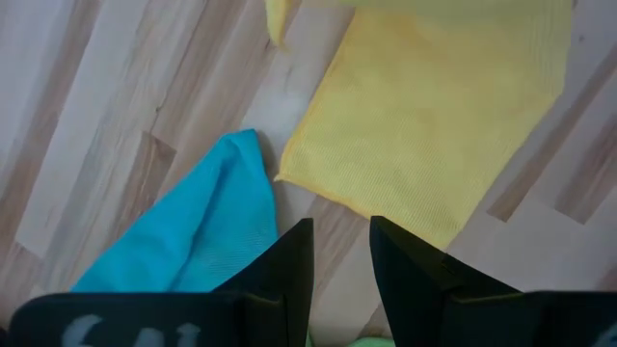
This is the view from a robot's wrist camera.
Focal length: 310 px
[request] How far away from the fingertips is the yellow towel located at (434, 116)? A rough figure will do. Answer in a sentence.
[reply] Distance is 6 inches.
